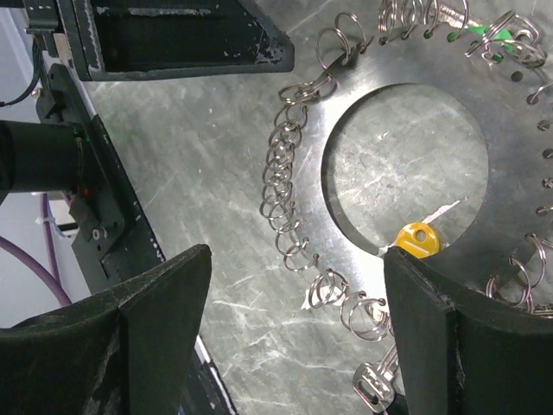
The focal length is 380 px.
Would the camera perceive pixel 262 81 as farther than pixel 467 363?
Yes

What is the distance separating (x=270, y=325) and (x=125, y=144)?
209mm

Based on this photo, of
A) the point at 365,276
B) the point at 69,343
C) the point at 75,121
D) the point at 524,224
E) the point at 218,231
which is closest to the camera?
the point at 69,343

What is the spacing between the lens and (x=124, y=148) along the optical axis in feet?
1.140

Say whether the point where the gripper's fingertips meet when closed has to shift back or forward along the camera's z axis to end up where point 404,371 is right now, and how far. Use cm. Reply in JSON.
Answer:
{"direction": "back", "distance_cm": 3.5}

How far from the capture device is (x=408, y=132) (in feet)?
0.598

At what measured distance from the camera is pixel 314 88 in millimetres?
213

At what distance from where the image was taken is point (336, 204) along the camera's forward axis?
0.695ft

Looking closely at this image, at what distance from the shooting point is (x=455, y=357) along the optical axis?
0.239ft

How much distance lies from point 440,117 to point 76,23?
0.505 feet

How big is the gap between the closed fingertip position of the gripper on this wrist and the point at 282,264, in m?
0.094

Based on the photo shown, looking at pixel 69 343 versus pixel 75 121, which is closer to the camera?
pixel 69 343

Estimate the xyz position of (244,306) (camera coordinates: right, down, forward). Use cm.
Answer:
(-2.1, 6.9, 26.6)

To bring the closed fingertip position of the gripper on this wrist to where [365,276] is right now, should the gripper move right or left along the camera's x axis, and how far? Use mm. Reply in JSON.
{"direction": "right", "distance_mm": 38}

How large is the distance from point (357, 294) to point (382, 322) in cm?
2.1

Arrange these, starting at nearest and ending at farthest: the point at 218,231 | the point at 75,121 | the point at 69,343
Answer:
1. the point at 69,343
2. the point at 218,231
3. the point at 75,121

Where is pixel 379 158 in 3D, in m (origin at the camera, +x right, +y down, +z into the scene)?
(0.055, -0.026, 0.193)

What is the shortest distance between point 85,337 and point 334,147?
16.5cm

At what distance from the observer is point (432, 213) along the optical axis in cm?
17.8

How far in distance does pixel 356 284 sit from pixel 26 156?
0.961 ft

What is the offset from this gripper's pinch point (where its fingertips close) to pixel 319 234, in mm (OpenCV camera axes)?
(16, -3, 63)

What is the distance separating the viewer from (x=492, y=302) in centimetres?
8.4

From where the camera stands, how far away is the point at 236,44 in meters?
0.163

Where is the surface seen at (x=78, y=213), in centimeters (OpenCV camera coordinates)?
(-19.1, 0.6, 38.2)

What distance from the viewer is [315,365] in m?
0.230

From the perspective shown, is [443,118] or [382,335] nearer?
[443,118]

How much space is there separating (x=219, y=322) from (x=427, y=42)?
0.752 feet
